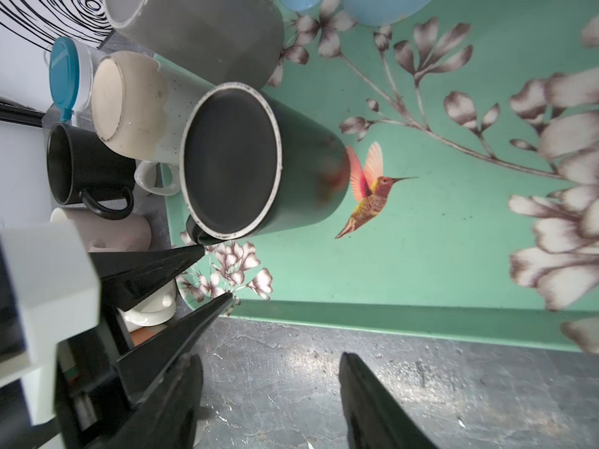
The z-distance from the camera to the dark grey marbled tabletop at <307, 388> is 23.9 centimeters.
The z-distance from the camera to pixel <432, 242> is 17.9 centimeters.
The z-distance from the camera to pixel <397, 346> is 19.9 centimeters.
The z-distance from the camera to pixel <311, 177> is 14.9 centimeters.
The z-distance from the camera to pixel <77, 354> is 11.5 centimeters.
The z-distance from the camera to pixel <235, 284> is 26.9 centimeters.
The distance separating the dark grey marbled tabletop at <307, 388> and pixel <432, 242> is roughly 16.7 centimeters.
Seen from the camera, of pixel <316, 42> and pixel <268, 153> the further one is pixel <316, 42>.
